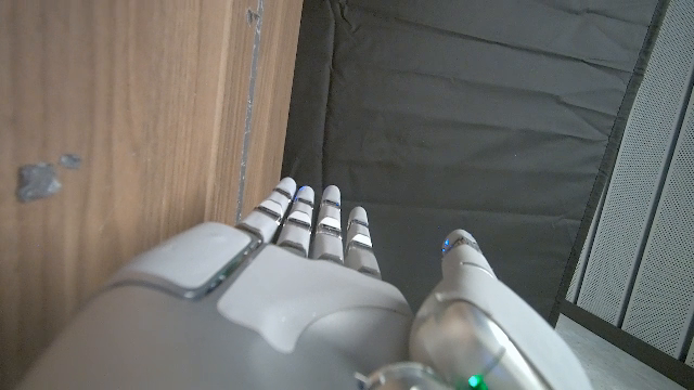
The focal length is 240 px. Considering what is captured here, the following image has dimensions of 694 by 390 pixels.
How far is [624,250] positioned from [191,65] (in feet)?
5.478

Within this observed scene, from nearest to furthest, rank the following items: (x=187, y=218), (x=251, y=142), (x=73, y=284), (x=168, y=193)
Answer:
1. (x=73, y=284)
2. (x=168, y=193)
3. (x=187, y=218)
4. (x=251, y=142)

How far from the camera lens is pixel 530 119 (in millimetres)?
596

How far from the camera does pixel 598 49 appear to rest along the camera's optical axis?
579mm

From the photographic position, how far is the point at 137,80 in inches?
4.74

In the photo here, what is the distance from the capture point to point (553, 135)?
2.005 ft

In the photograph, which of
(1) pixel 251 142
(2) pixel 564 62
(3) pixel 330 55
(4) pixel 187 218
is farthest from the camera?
(2) pixel 564 62

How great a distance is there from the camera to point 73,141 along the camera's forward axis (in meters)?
0.094

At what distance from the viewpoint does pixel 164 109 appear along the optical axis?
0.142 m

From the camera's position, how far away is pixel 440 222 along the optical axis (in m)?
0.625

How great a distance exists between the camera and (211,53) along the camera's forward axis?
0.610ft

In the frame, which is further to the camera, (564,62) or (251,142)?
(564,62)

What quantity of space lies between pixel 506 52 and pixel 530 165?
0.261 m

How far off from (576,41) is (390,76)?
453 mm

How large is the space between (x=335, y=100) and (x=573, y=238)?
73.9 cm

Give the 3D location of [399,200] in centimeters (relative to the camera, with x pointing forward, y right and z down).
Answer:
(60.1, 12.1, -0.6)

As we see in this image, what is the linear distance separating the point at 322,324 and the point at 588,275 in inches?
66.10

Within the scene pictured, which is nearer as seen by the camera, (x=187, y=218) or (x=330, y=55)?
(x=187, y=218)

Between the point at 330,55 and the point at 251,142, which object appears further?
the point at 330,55

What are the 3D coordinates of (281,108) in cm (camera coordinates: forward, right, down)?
(44.9, -13.0, -16.3)

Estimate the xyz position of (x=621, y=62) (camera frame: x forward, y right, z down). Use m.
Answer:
(0.591, 0.663, -0.320)

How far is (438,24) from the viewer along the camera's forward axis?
533mm

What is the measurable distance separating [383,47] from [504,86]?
0.304 metres
